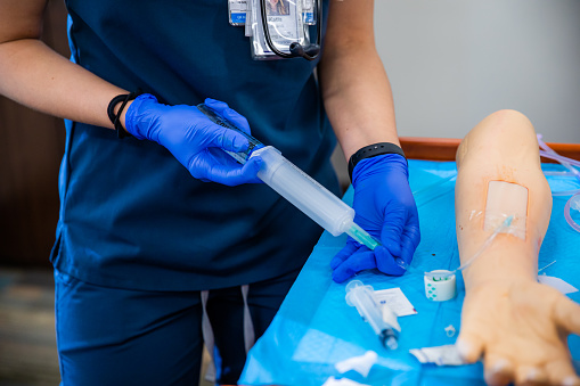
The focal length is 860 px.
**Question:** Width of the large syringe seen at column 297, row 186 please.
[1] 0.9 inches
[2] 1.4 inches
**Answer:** [2]

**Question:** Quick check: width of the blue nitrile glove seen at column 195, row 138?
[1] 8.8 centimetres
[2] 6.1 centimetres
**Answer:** [1]

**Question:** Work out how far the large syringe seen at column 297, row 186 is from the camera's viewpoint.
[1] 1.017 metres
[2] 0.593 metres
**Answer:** [1]

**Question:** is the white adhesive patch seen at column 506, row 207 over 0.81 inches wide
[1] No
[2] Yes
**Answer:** [2]

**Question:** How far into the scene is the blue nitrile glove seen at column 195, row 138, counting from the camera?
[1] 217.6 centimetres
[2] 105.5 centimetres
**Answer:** [2]

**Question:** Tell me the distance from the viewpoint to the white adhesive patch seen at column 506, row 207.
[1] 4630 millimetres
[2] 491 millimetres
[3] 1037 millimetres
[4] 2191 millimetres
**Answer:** [3]

